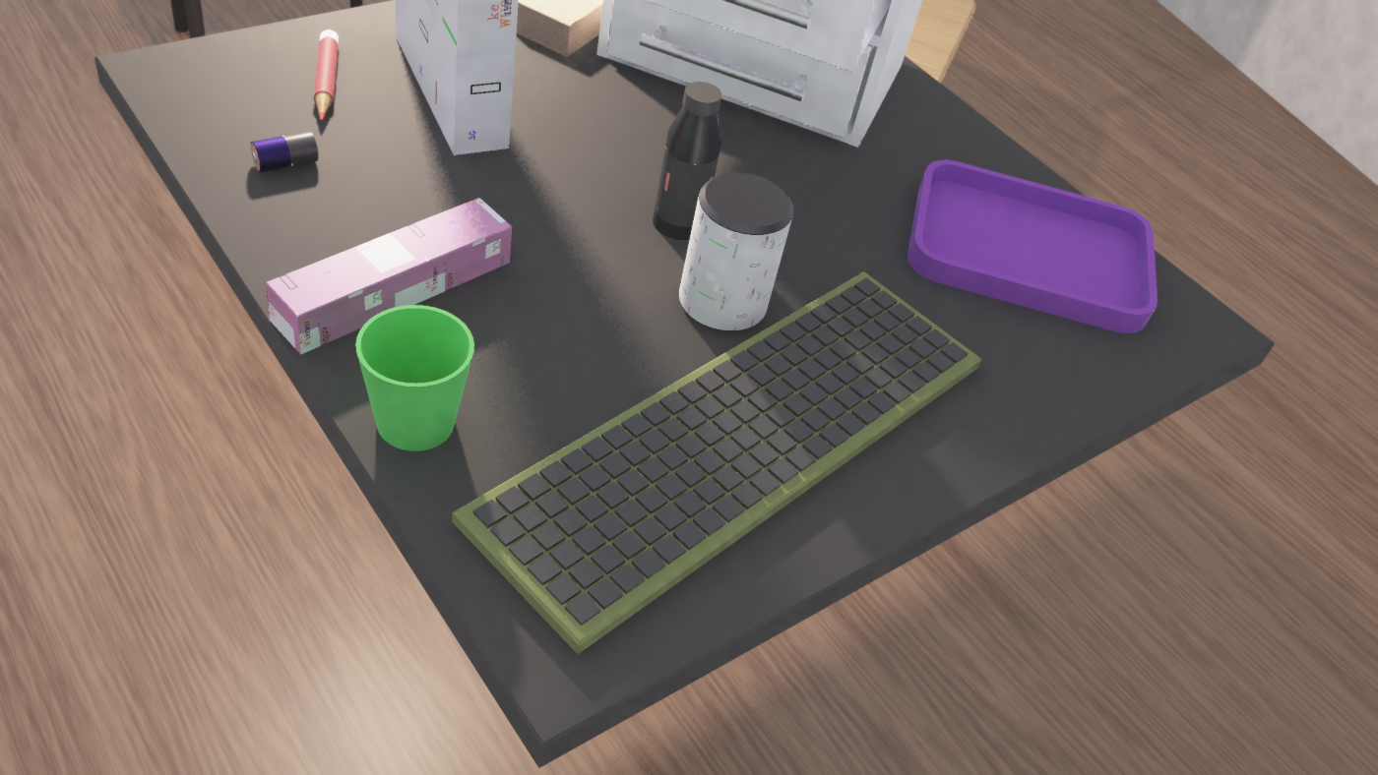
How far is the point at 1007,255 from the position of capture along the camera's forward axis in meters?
1.13

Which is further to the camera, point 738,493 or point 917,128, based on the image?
point 917,128

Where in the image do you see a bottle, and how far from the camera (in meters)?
[688, 159], 1.014 meters

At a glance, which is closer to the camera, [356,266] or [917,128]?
[356,266]

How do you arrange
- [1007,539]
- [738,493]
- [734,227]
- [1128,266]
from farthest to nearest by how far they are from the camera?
1. [1007,539]
2. [1128,266]
3. [734,227]
4. [738,493]

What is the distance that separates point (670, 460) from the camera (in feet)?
2.87

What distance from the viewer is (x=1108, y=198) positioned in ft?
9.24

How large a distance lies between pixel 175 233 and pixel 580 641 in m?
1.78

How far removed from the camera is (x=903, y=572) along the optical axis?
1.98 meters

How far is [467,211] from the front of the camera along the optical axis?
3.258ft

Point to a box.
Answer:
(387,273)

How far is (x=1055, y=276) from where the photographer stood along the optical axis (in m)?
1.12

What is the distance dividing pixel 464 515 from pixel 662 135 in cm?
50.2

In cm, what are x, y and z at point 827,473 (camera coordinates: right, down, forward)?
(10.1, 6.3, 90.6)

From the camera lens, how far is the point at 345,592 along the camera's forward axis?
1.79 m

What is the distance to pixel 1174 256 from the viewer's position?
8.857 ft

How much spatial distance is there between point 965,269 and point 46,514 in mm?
1415

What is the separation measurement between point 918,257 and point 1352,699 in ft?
4.42

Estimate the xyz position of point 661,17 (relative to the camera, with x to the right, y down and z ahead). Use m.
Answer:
(-0.026, -0.357, 1.190)
